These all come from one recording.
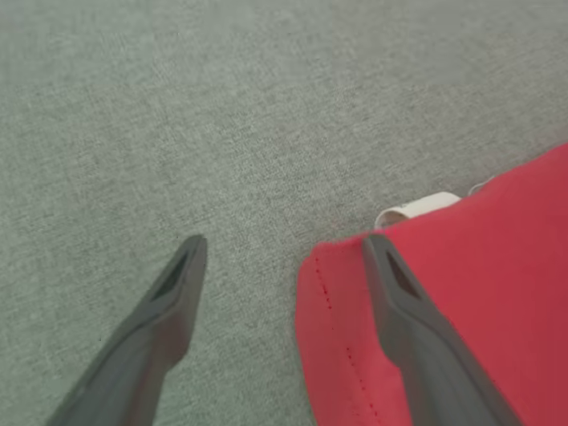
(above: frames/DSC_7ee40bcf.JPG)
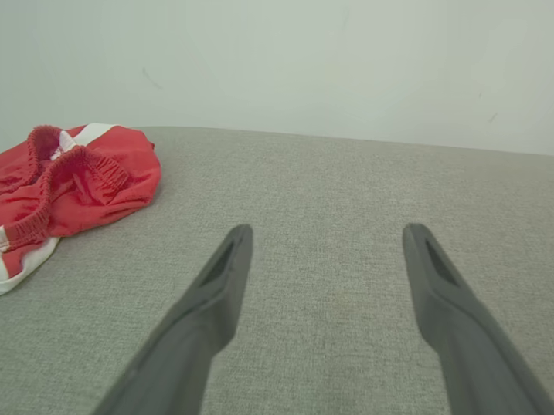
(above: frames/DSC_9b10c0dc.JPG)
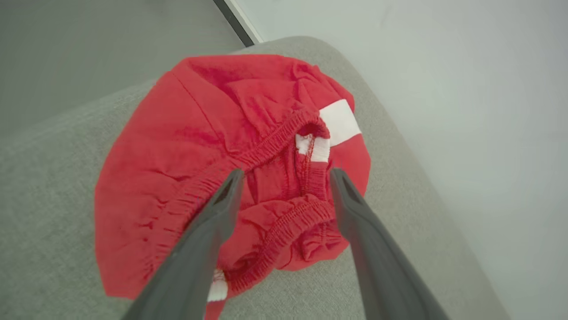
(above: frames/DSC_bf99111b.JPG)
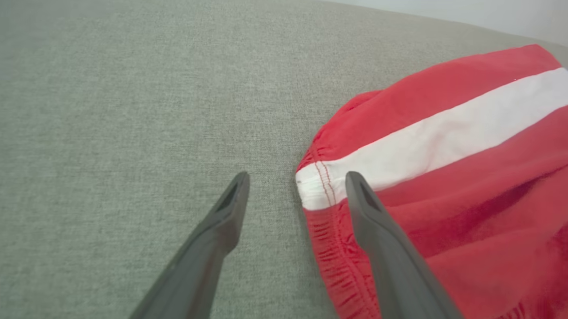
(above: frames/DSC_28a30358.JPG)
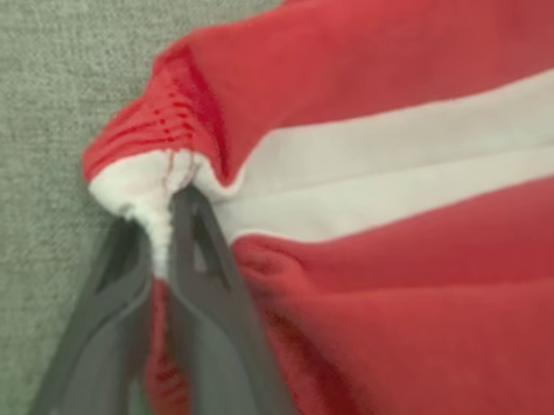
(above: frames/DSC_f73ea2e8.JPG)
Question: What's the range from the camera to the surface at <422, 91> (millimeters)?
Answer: 119

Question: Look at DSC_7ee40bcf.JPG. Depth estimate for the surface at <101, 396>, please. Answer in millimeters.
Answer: 62

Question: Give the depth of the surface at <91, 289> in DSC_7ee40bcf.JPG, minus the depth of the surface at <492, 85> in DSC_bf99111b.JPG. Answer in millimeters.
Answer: -207

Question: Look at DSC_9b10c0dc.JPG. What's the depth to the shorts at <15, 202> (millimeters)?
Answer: 281

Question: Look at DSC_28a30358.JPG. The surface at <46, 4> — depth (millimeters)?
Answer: 215

